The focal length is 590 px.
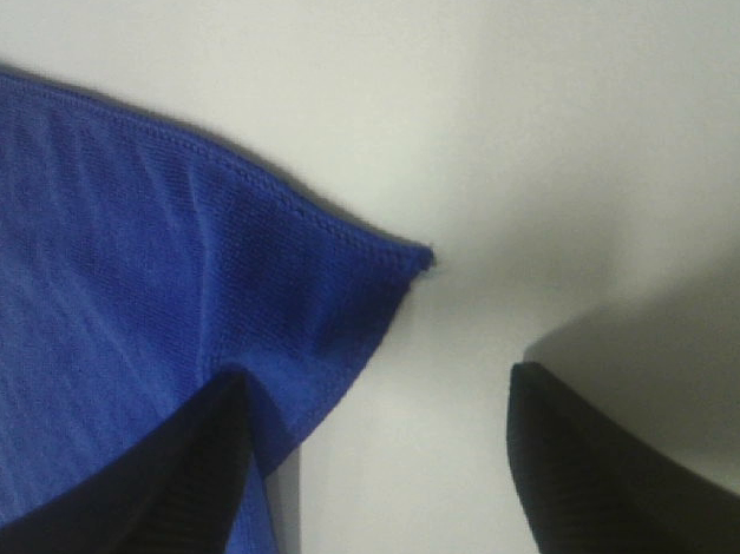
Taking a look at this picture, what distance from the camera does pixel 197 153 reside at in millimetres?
154

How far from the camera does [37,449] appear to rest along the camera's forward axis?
0.269 metres

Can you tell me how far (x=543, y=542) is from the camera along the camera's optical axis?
0.106m

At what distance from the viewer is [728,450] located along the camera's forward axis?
11.1 cm

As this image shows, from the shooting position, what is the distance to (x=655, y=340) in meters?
0.111

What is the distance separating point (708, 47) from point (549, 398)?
61mm

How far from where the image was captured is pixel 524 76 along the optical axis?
108mm

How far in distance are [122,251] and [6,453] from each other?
16.9cm

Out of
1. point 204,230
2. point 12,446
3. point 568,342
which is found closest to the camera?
point 568,342

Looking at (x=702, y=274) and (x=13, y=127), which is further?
(x=13, y=127)

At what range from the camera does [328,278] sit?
0.143 meters

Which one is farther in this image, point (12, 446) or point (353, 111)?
point (12, 446)

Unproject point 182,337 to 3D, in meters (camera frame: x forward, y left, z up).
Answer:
(0.182, 0.057, -0.019)

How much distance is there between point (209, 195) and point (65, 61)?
6.8cm

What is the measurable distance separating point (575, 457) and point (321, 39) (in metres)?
0.096

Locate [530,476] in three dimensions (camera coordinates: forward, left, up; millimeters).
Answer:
(110, -29, -36)

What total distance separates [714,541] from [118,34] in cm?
16.9

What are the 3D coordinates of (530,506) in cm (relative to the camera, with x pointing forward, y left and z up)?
(11.2, -3.0, -4.2)

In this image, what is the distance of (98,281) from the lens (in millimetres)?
195

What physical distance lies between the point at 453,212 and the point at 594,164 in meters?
0.030

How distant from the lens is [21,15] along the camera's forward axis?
7.04 inches

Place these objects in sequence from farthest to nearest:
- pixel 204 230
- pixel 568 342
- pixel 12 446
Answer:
pixel 12 446
pixel 204 230
pixel 568 342

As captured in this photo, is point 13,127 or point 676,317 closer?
point 676,317
